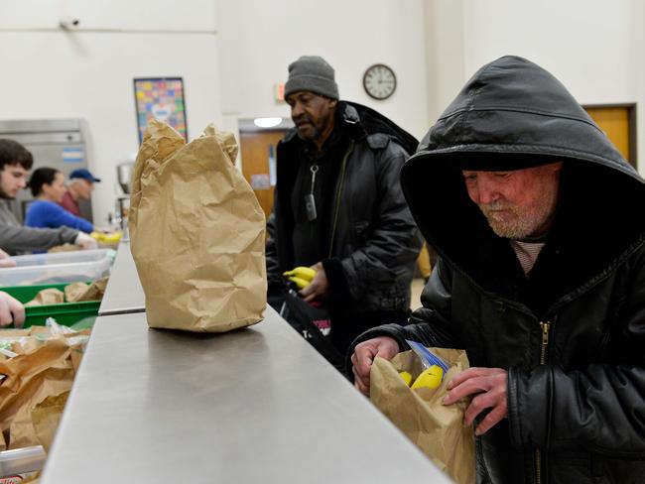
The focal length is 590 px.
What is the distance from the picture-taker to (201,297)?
894mm

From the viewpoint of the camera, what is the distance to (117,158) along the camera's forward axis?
6422 millimetres

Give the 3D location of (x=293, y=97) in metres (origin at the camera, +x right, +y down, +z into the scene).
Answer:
(-0.14, -0.67, 2.70)

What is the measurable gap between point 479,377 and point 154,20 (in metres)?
6.32

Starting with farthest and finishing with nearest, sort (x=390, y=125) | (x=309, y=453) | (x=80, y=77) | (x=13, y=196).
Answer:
1. (x=80, y=77)
2. (x=13, y=196)
3. (x=390, y=125)
4. (x=309, y=453)

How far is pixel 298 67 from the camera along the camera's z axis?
2.71 metres

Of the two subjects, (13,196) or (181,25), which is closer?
(13,196)

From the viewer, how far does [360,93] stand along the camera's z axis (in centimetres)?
752

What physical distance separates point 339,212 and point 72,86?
488 centimetres

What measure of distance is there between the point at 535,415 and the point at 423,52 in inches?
285

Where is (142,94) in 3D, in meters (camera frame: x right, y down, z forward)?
(-1.97, -1.61, 6.40)

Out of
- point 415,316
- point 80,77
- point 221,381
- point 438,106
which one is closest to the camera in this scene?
point 221,381

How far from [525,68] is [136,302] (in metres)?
0.92

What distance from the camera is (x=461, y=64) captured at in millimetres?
6898

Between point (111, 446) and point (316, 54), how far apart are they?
720cm

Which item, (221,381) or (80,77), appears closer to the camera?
(221,381)

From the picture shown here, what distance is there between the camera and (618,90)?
23.6ft

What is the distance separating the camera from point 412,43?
762cm

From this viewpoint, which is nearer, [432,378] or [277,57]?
[432,378]

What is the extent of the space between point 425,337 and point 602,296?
1.45 ft

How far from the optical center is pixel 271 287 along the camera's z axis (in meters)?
2.87

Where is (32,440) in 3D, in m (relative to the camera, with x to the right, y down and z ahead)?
(-0.50, 0.34, 1.00)

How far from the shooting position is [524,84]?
3.88 feet
